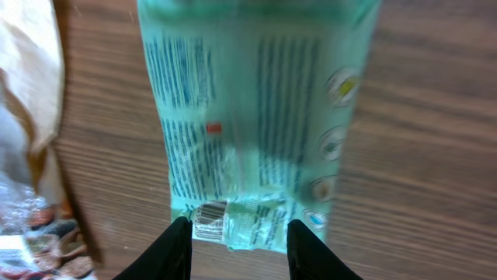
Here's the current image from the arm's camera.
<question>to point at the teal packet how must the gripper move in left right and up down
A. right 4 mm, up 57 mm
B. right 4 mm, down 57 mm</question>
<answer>A.</answer>
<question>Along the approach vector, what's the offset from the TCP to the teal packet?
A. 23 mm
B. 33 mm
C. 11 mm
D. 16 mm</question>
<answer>B.</answer>
